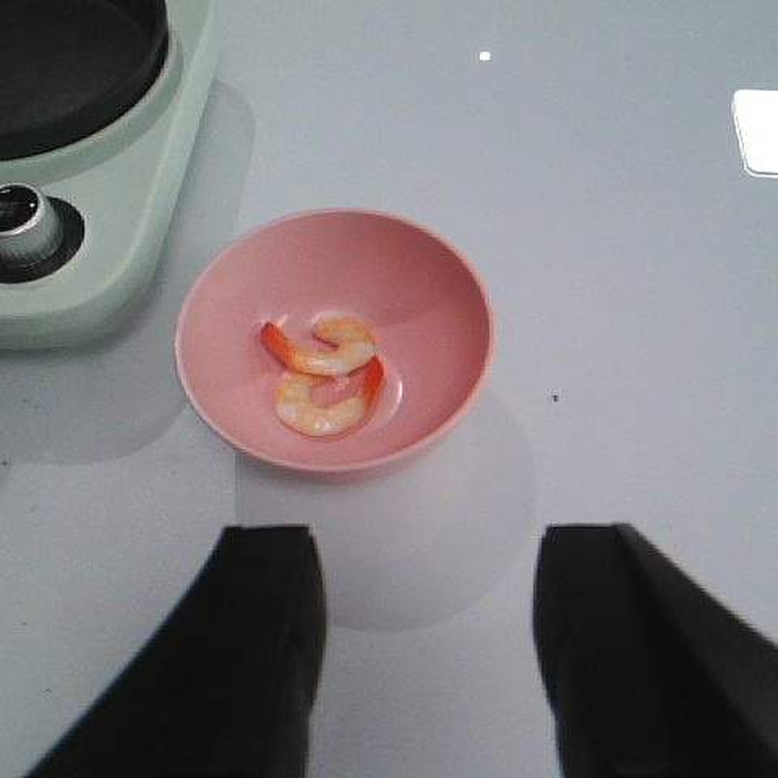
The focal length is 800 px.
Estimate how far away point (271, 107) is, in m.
0.501
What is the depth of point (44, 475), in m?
0.366
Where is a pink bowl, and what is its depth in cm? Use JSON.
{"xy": [373, 266], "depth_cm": 38.3}
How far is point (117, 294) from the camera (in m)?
0.357
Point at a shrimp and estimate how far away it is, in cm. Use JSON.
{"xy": [315, 420], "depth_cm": 36.6}
